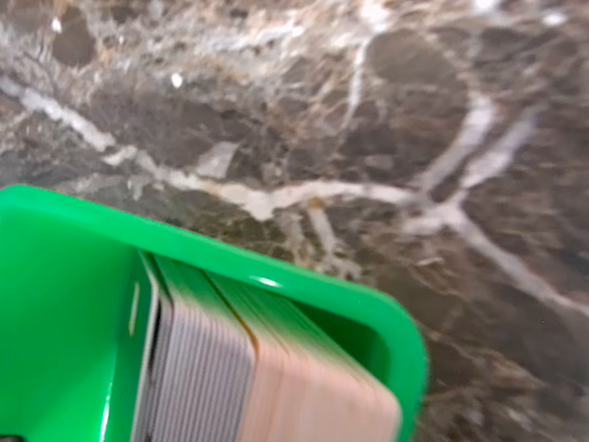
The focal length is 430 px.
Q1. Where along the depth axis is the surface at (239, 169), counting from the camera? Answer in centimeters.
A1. 11.9cm

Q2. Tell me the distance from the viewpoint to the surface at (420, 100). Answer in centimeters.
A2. 10.6cm

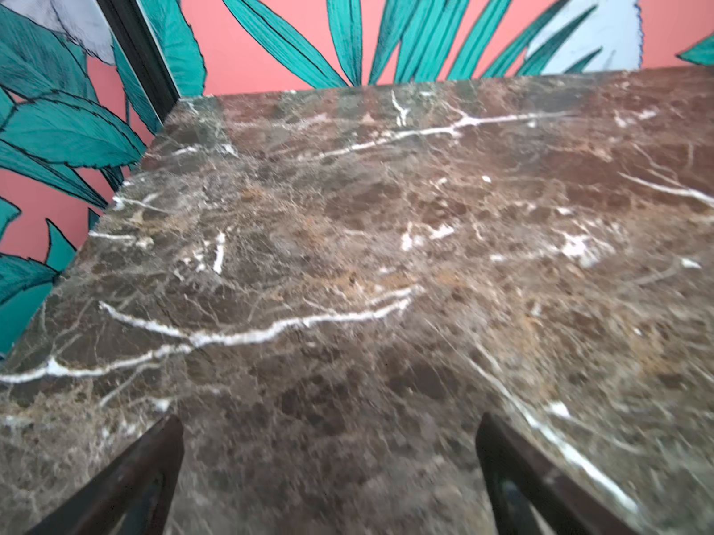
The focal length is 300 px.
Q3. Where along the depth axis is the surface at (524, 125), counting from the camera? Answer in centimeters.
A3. 31.5cm

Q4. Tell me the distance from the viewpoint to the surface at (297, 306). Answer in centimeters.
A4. 20.7cm

